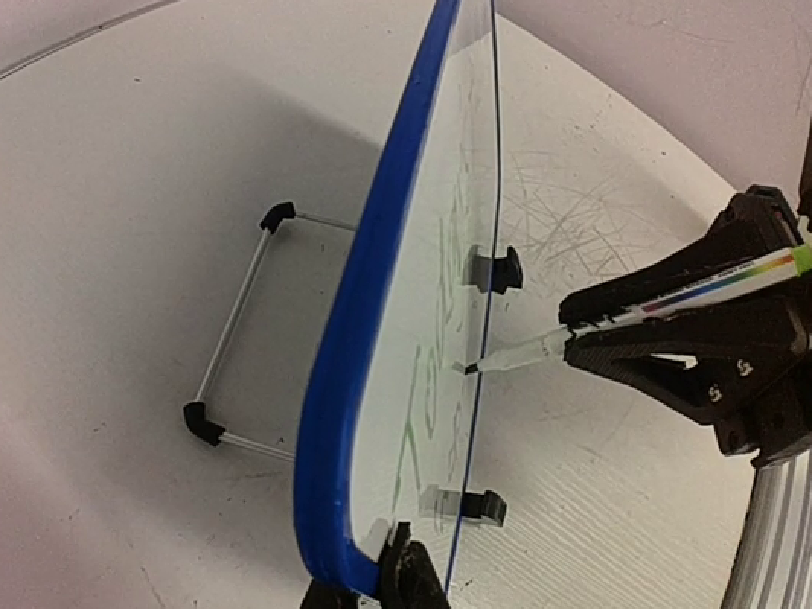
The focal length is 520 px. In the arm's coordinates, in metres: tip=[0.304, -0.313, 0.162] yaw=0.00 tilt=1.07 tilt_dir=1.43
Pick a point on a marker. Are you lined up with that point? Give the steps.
Marker: at (782, 265)
Spot straight below the gripper: (294, 590)
Error right in the image ≈ 0.125 m
Error up in the image ≈ 0.074 m
Image right, in the arm's axes = (cos(yaw), sin(yaw)) = (cos(0.00), sin(0.00)) = (1.000, 0.000)
Image up, in the arm's axes = (-sin(yaw), cos(yaw)) = (0.000, 1.000)
Move = error right × image right + error up × image up = 0.125 × (1.000, 0.000) + 0.074 × (0.000, 1.000) = (0.125, 0.074) m
Goal = tip + move = (0.304, -0.313) + (0.125, 0.074) = (0.429, -0.239) m
Distance to move = √(0.125² + 0.074²) = 0.145 m
Lined up (within 0.02 m)? 0.145 ≥ 0.02, so no
